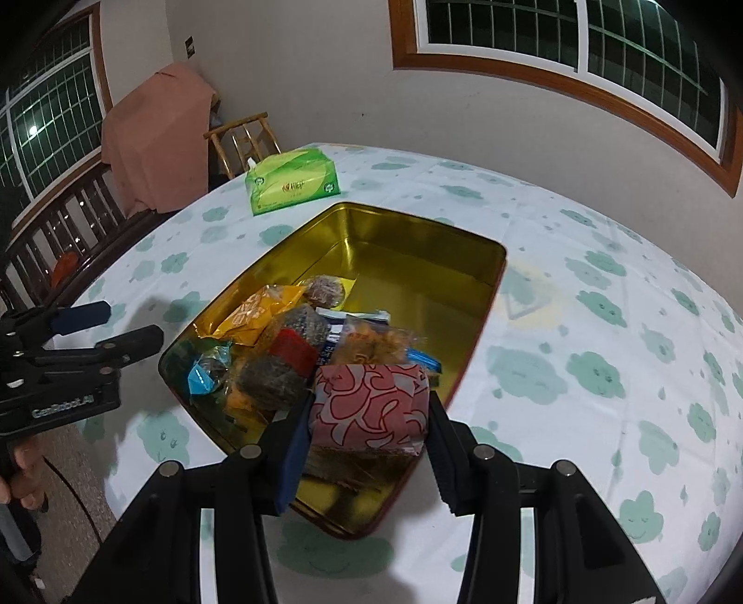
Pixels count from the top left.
Q1. Would the green pack located at 287,179 need a longer hook than the soft pink-wrapped snack located at 367,407 to pull it in to the camera?
A1. yes

Q2. For a close-range photo scan at the same distance, which of the green pack located at 287,179 or the soft pink-wrapped snack located at 367,407 would take more shots to cover completely?
A2. the green pack

Q3. If someone assumed the soft pink-wrapped snack located at 367,407 was exactly as large as the green pack located at 287,179, would they overestimate or underestimate the size of the soft pink-wrapped snack located at 367,407?
A3. overestimate

